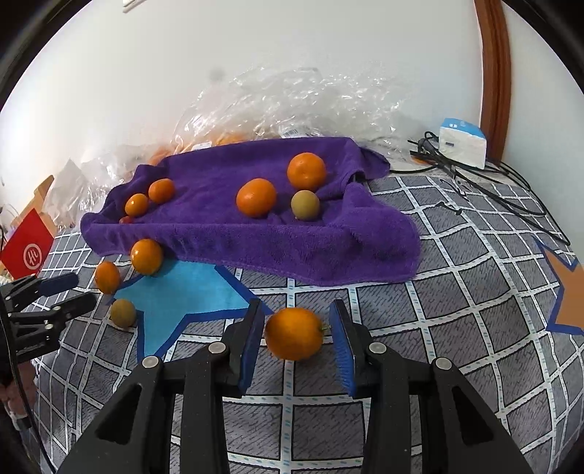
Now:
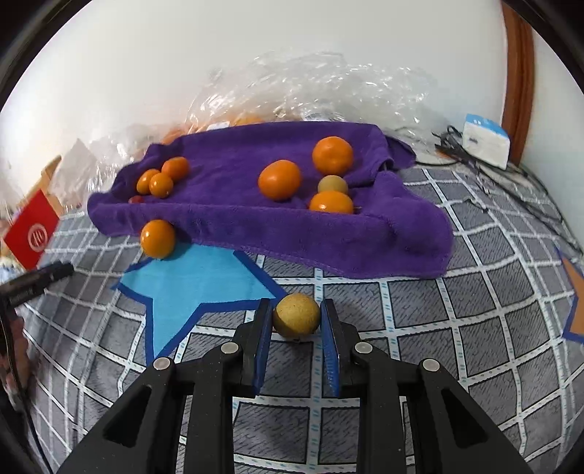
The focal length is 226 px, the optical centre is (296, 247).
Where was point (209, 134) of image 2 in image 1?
[192, 155]
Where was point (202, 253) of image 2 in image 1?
[186, 269]
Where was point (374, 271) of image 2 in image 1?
[343, 278]
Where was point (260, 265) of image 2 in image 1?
[238, 278]
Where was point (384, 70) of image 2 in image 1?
[358, 82]
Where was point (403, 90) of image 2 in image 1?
[378, 100]
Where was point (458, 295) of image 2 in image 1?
[429, 296]
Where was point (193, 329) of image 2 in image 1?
[180, 337]
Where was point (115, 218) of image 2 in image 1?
[107, 238]
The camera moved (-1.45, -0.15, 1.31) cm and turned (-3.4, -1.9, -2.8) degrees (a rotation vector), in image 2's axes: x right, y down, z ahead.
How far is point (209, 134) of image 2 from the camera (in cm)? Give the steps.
In image 1: (192, 155)
Lens distortion: too large to triangulate
Estimated depth: about 31.7 cm
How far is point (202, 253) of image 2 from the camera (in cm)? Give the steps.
In image 1: (186, 269)
Lens distortion: too large to triangulate
Estimated depth: about 17.7 cm
